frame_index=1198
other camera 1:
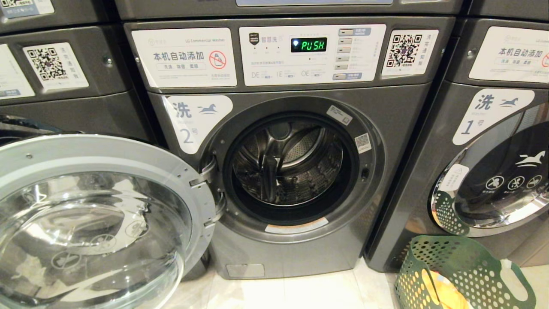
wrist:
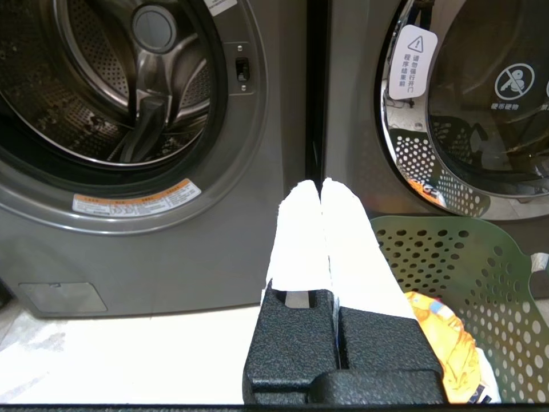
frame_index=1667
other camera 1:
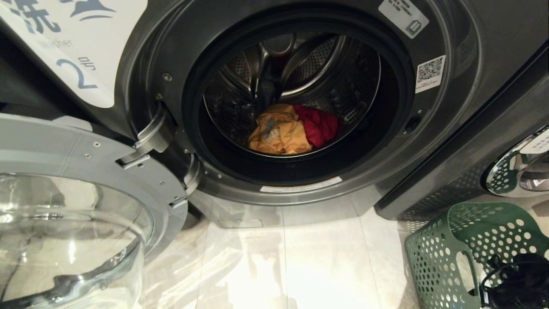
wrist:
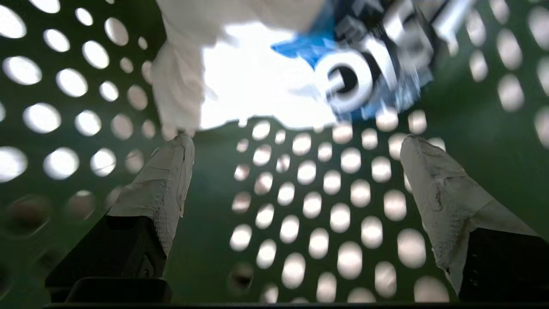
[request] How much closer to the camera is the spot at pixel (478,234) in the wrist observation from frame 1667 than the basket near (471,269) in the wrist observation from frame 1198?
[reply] 0.665 metres.
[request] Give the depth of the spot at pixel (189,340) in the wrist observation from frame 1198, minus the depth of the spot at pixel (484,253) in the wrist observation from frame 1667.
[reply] 0.808 metres.
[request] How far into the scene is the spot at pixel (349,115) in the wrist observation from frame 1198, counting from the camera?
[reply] 0.579 metres.
